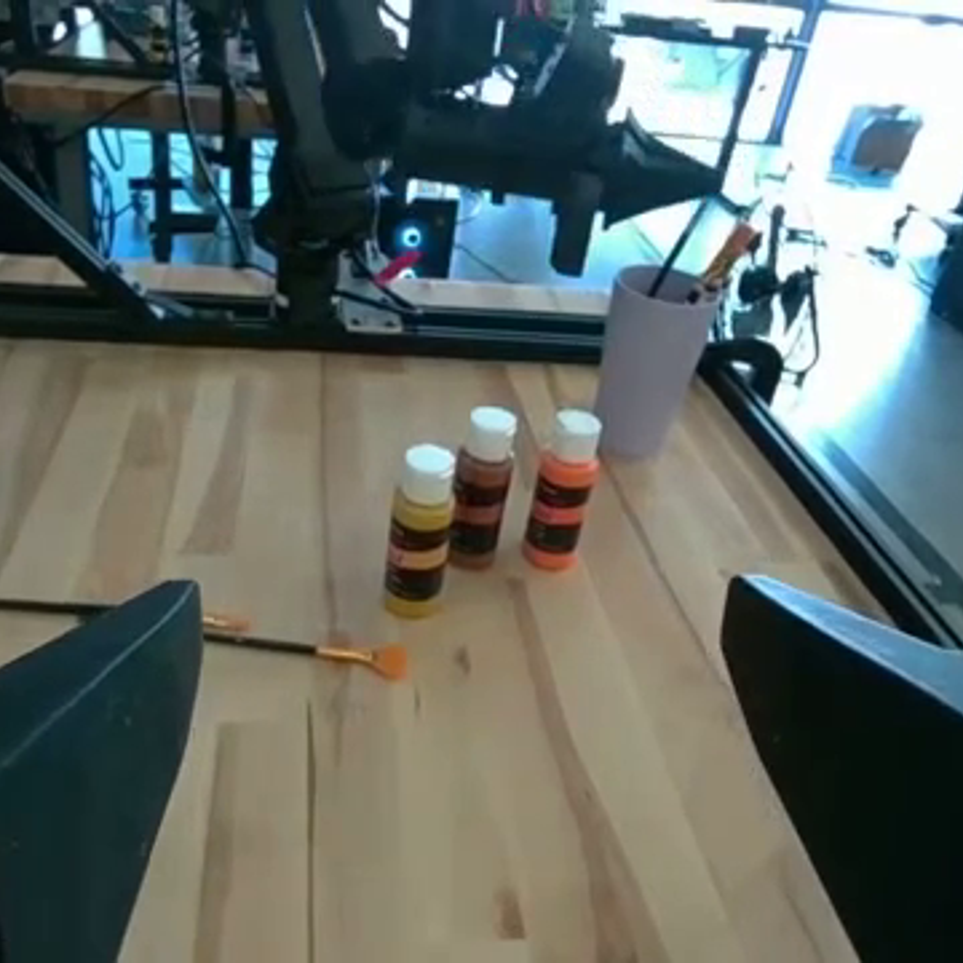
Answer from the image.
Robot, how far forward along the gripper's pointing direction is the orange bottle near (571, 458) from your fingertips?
14.9 inches

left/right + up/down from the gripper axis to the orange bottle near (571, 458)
right: 3.4 inches; down: 4.5 inches

